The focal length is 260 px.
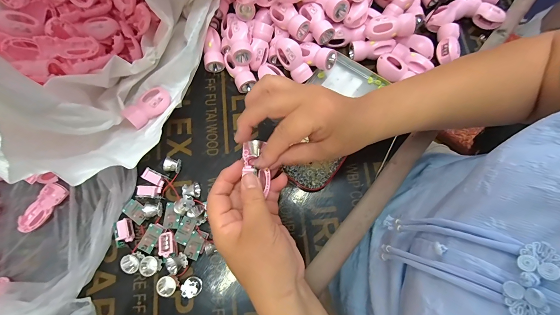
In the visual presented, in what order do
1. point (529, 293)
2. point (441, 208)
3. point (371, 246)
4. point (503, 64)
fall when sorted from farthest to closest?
point (371, 246)
point (503, 64)
point (441, 208)
point (529, 293)

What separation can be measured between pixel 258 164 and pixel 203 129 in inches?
6.37

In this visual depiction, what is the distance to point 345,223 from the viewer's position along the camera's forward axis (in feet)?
1.140

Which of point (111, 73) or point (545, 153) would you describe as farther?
point (111, 73)

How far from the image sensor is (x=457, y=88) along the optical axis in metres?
0.282

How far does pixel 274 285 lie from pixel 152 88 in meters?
0.306

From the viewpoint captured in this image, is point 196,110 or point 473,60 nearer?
point 473,60

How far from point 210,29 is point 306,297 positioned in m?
0.382

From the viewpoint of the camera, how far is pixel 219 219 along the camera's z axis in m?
0.251

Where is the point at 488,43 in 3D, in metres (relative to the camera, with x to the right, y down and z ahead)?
(0.335, -0.183, 0.423)

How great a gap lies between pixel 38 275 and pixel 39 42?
0.296 m

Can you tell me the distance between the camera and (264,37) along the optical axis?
1.272ft

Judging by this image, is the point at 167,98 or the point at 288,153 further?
the point at 167,98

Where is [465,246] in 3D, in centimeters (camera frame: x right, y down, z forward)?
(13.9, 6.7, 19.7)

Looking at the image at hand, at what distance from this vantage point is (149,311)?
33.0cm

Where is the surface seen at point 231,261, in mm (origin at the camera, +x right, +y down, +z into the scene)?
(-43, 93, 235)

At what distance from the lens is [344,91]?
40.7 cm

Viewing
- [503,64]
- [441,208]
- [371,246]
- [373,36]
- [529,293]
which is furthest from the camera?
[373,36]

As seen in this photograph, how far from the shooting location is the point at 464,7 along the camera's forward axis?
16.52 inches

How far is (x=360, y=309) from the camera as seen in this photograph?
35.3 centimetres

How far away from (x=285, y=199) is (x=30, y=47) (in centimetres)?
38.3

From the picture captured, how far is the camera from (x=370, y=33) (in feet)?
1.256

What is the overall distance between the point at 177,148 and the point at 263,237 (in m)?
0.216
